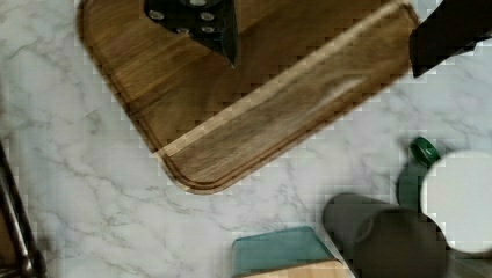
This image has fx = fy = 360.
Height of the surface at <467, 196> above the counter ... 7.8cm
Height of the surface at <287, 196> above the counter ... 0.0cm
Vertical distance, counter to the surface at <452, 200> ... 7.8cm
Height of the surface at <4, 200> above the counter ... 8.5cm
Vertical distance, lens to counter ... 48.6cm
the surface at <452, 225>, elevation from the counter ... 7.9cm
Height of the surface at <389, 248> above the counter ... 8.0cm
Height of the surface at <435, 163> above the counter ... 6.8cm
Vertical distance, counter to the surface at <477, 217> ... 7.8cm
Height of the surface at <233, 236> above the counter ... 0.0cm
